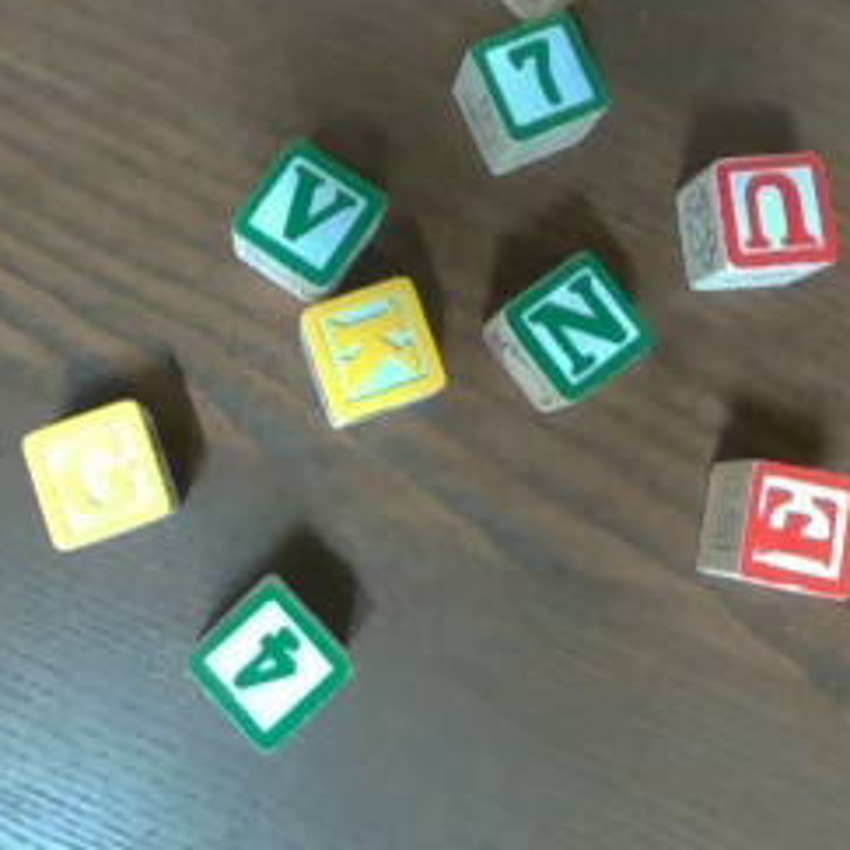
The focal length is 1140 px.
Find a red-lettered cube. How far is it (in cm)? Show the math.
Position in the image: (781, 529)
Edge pixels: (773, 586), (793, 465)
Apparent size = √((793 − 773)² + (586 − 465)²) = 123 px
Actual size ≈ 3.0 cm
Distance from the camera = focal length × actual size ÷ apparent size = 1140 × 3.0 ÷ 123 = 27.8 cm
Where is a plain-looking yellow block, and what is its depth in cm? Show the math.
Position in the image: (89, 456)
Edge pixels: (36, 495), (159, 454)
Apparent size = √((159 − 36)² + (495 − 454)²) = 130 px
Actual size ≈ 3.2 cm
Distance from the camera = focal length × actual size ÷ apparent size = 1140 × 3.2 ÷ 130 = 28.1 cm
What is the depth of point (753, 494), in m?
0.285
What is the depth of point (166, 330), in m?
0.318
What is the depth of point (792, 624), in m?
0.309
